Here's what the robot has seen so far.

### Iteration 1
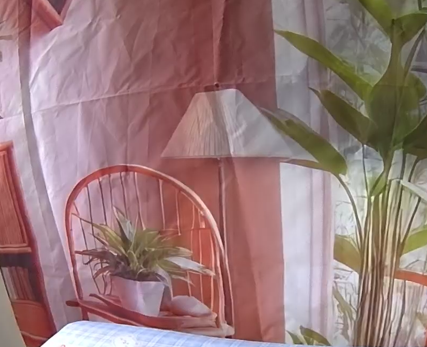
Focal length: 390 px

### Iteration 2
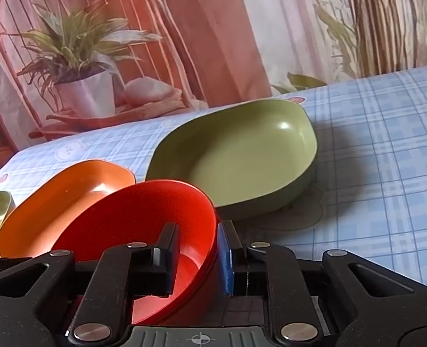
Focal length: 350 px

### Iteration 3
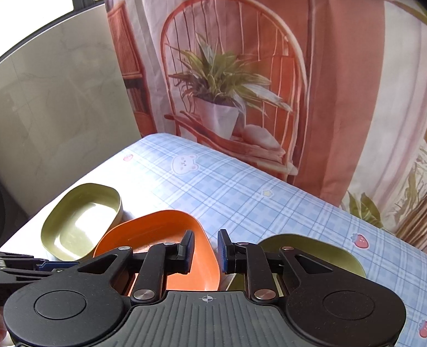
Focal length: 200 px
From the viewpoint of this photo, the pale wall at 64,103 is 0.78 meters away.
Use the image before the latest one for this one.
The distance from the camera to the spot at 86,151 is 0.47 meters.
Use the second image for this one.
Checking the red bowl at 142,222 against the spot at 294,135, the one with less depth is the red bowl at 142,222.
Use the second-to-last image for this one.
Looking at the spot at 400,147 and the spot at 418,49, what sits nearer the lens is the spot at 400,147.
